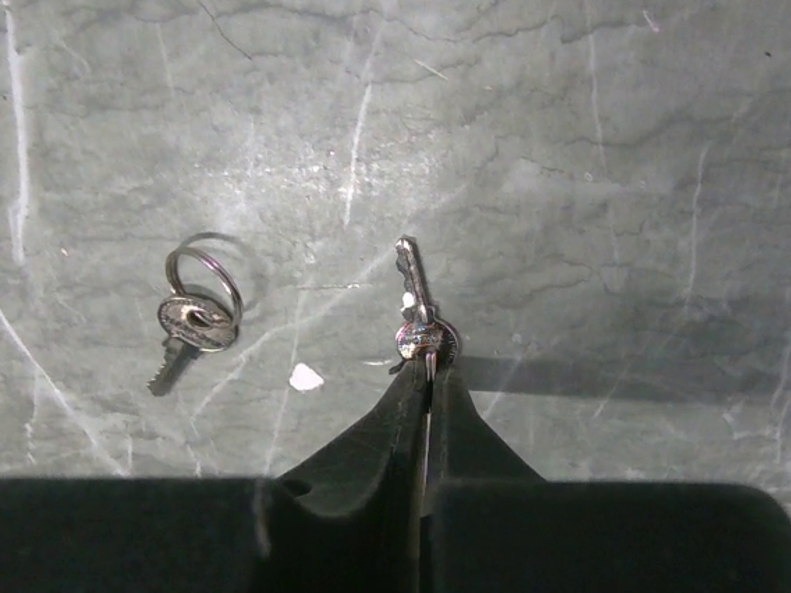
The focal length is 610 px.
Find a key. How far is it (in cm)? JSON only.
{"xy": [199, 327], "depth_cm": 15.7}
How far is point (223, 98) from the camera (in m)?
0.12
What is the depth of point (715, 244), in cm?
12.2
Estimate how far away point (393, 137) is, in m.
0.12
